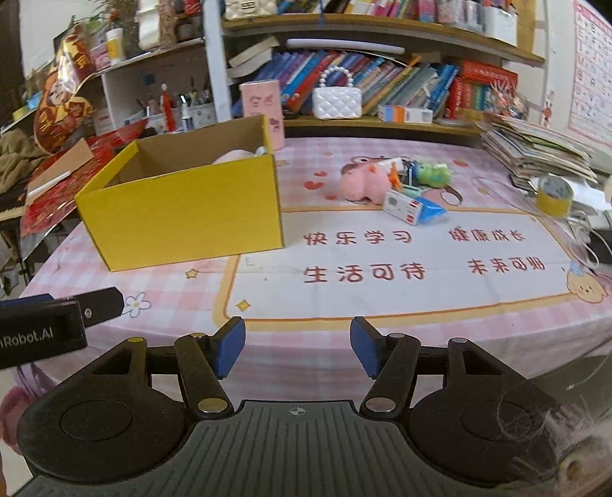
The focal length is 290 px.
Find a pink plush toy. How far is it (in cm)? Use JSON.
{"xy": [366, 180], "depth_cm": 38.8}
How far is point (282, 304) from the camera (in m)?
0.273
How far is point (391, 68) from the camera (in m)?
0.615
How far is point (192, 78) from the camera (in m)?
0.756
